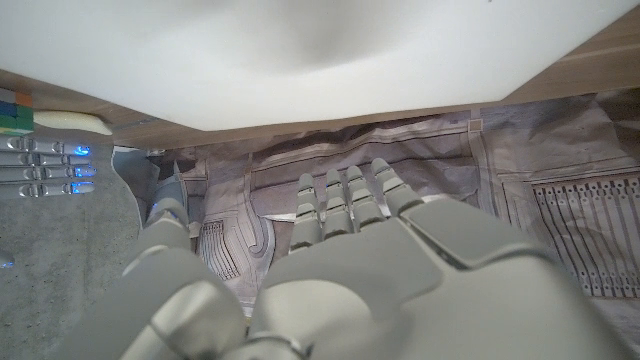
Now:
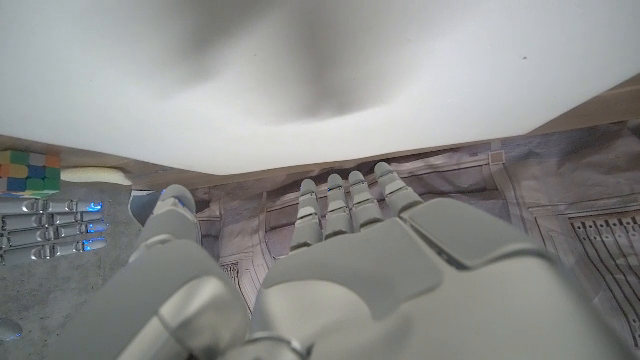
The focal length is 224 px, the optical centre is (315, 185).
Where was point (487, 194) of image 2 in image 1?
[462, 160]
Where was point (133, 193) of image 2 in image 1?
[115, 149]
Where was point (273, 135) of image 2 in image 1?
[254, 82]
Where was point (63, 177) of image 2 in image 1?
[36, 120]
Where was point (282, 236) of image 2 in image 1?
[267, 195]
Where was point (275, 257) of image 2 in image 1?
[260, 216]
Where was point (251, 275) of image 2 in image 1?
[236, 232]
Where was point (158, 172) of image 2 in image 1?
[140, 124]
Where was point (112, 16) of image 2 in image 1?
out of view
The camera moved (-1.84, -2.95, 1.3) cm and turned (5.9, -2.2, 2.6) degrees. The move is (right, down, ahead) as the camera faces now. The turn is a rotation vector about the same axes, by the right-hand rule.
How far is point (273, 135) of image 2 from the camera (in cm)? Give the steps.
Match in image 1: (254, 82)
Lens distortion: small, but non-square pixels can throw off triangulation
Estimated depth ≈ 30.0 cm
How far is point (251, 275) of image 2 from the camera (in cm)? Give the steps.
Match in image 1: (236, 232)
Lens distortion: small, but non-square pixels can throw off triangulation
Estimated depth ≈ 63.4 cm
